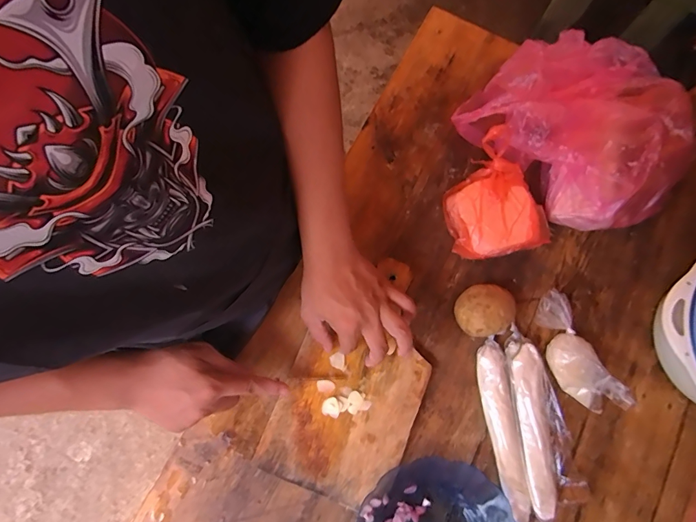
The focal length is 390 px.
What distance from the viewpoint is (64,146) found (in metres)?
0.173

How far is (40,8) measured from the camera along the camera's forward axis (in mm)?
144

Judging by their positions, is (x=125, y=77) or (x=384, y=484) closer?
(x=125, y=77)

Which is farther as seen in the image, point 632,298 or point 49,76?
point 632,298

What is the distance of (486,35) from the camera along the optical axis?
0.611 metres

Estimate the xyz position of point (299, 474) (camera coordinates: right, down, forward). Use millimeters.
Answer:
(-57, 251, 462)

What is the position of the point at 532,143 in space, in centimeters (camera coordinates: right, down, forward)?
(22.8, -14.5, 48.0)

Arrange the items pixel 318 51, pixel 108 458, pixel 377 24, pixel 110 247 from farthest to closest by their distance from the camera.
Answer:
1. pixel 377 24
2. pixel 108 458
3. pixel 318 51
4. pixel 110 247

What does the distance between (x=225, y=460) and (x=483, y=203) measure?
0.457 metres

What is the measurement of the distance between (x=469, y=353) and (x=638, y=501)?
0.258m

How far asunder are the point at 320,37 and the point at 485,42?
0.394m

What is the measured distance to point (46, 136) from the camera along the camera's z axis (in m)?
0.166

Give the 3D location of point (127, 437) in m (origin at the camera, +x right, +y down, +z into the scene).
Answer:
(-0.660, 0.528, 1.184)

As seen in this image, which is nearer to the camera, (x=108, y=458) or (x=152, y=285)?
(x=152, y=285)

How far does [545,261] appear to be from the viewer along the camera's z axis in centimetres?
54.5

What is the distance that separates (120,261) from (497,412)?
43.5 centimetres

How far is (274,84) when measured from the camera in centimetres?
34.0

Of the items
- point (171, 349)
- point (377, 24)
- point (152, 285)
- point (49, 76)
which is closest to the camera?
point (49, 76)

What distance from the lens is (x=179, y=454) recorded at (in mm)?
479

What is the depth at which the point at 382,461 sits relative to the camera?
466 millimetres

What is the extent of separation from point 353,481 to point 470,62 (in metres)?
0.613

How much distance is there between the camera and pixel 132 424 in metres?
1.181

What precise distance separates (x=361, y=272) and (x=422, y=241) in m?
0.145
